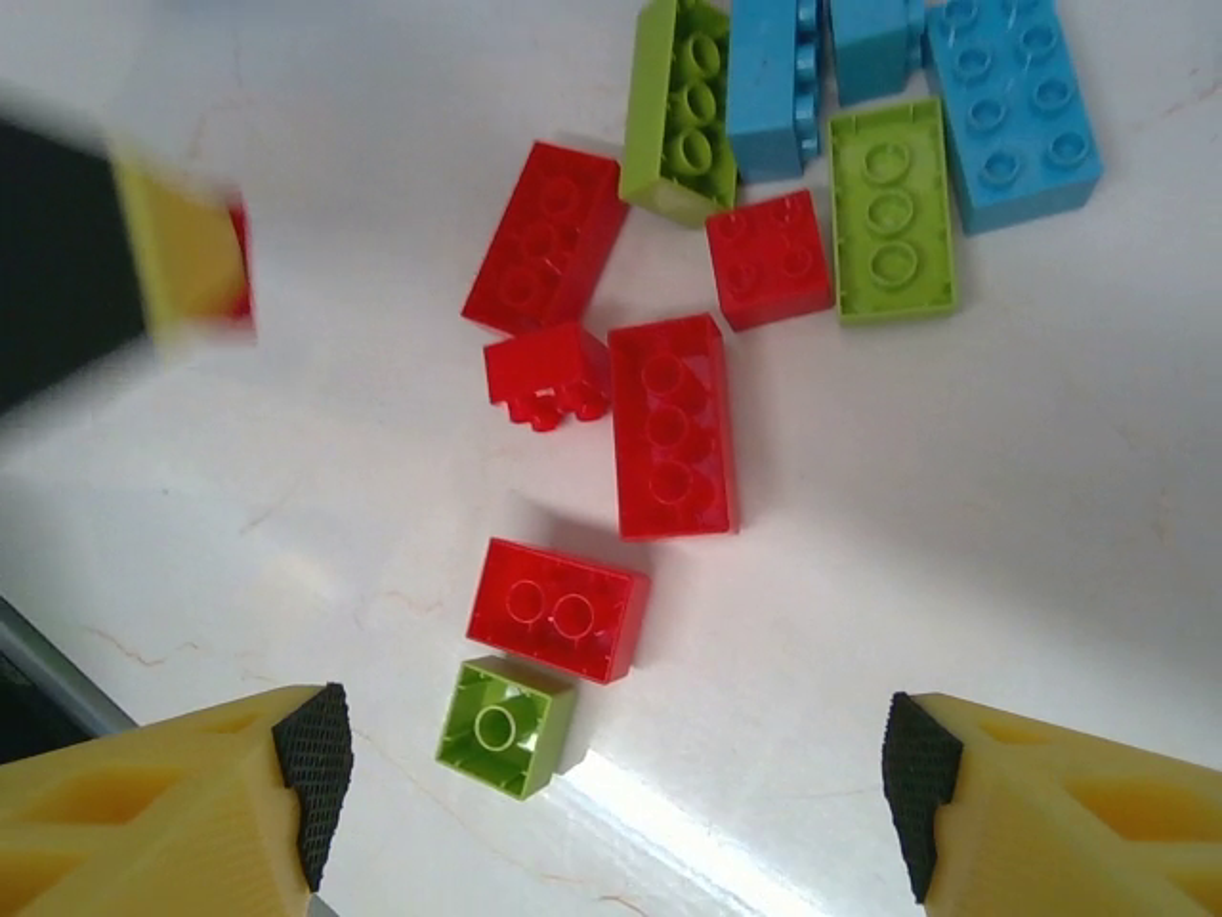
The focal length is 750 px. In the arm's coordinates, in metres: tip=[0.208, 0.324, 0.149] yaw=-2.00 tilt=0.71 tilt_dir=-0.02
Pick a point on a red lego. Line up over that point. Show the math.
Red lego: at (558, 608)
Spot straight below the gripper: (765, 650)
Gap right in the picture ≈ -0.057 m
Gap up in the picture ≈ 0.011 m
Picture right, in the arm's axes = (cos(yaw), sin(yaw)) = (cos(-2.00), sin(-2.00)) = (-0.416, -0.909)
Picture up, in the arm's axes = (-sin(yaw), cos(yaw)) = (0.909, -0.416)
Move = gap right × picture right + gap up × picture up = -0.057 × (-0.416, -0.909) + 0.011 × (0.909, -0.416) = (0.034, 0.047) m
Target = tip + move = (0.208, 0.324) + (0.034, 0.047) = (0.242, 0.371) m
Length of the move = √(0.034² + 0.047²) = 0.058 m
Lined up before the move (within 0.02 m)? 0.058 ≥ 0.02, so no
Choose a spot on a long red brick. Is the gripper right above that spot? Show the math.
Long red brick: at (671, 425)
Spot straight below the gripper: (765, 650)
Gap right in the picture ≈ -0.023 m
Gap up in the picture ≈ 0.064 m
Picture right, in the arm's axes = (cos(yaw), sin(yaw)) = (cos(-2.00), sin(-2.00)) = (-0.416, -0.909)
Picture up, in the arm's axes = (-sin(yaw), cos(yaw)) = (0.909, -0.416)
Move = gap right × picture right + gap up × picture up = -0.023 × (-0.416, -0.909) + 0.064 × (0.909, -0.416) = (0.068, -0.006) m
Target = tip + move = (0.208, 0.324) + (0.068, -0.006) = (0.276, 0.318) m
Length of the move = √(0.068² + (-0.006)²) = 0.068 m
Lined up (within 0.02 m)? 0.068 ≥ 0.02, so no
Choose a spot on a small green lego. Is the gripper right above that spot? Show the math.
Small green lego: at (505, 725)
Spot straight below the gripper: (765, 650)
Gap right in the picture ≈ -0.078 m
Gap up in the picture ≈ -0.025 m
Picture right, in the arm's axes = (cos(yaw), sin(yaw)) = (cos(-2.00), sin(-2.00)) = (-0.416, -0.909)
Picture up, in the arm's axes = (-sin(yaw), cos(yaw)) = (0.909, -0.416)
Move = gap right × picture right + gap up × picture up = -0.078 × (-0.416, -0.909) + (-0.025) × (0.909, -0.416) = (0.010, 0.081) m
Target = tip + move = (0.208, 0.324) + (0.010, 0.081) = (0.218, 0.405) m
Length of the move = √(0.010² + 0.081²) = 0.082 m
Lined up (within 0.02 m)? 0.082 ≥ 0.02, so no
